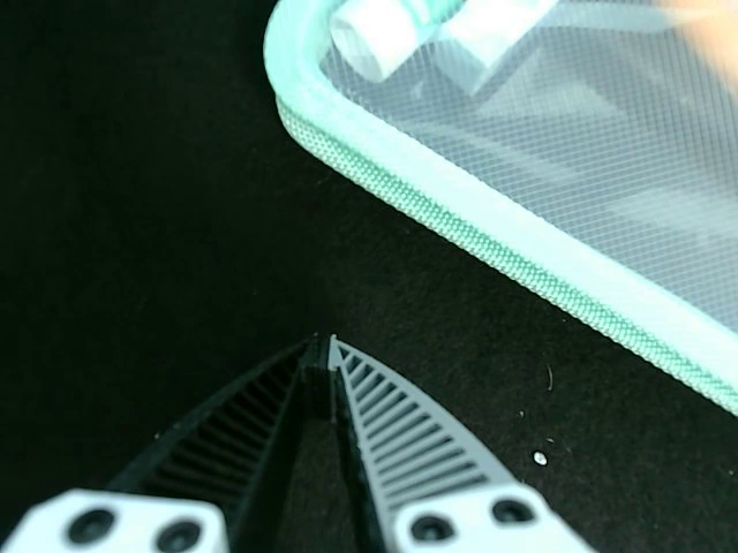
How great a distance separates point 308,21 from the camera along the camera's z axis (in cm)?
15.3

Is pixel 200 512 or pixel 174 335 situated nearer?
pixel 200 512

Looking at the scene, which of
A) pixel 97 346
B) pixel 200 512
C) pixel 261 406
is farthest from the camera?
pixel 97 346

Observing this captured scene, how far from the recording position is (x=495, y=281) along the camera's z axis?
6.52 inches

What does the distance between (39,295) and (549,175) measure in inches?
6.37

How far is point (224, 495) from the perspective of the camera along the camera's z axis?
87 mm

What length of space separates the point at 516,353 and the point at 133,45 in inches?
6.13

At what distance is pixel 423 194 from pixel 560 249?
0.136 feet

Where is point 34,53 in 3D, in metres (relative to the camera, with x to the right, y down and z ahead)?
(-0.106, -0.073, 0.165)

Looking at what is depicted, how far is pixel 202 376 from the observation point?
157 mm

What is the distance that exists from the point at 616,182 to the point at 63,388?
18.2 centimetres

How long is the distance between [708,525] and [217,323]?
163 millimetres

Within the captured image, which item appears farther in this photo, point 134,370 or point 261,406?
point 134,370

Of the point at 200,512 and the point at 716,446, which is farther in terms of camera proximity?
the point at 716,446

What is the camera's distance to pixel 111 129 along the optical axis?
163mm

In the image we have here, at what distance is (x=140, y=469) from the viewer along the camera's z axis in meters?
0.087

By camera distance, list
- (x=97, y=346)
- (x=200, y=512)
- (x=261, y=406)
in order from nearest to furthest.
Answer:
(x=200, y=512)
(x=261, y=406)
(x=97, y=346)

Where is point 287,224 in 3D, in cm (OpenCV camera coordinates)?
(-2.5, -1.8, 16.3)

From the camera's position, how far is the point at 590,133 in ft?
0.562

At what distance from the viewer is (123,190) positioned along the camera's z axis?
16.1 centimetres

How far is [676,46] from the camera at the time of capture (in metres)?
0.173

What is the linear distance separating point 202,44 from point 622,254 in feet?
0.492

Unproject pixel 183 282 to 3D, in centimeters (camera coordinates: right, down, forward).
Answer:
(-5.6, 0.0, 15.9)
